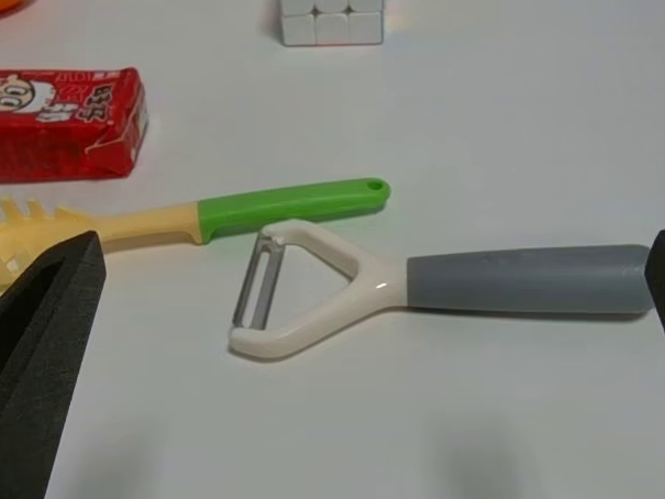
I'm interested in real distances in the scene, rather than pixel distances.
distance from pixel (647, 446) to pixel (402, 413) is roughly 7 centimeters
distance from pixel (538, 267) to pixel (244, 473) is roughly 11 centimeters
distance from pixel (336, 329) to pixel (9, 215) is roughly 15 centimeters
The difference in camera distance, pixel (336, 329) minus pixel (244, 473), is 4 centimeters.
The nearer to the camera, of pixel (87, 187) and pixel (538, 267), is pixel (538, 267).
Of pixel (9, 215) and pixel (402, 413), the one farther from the camera is pixel (9, 215).
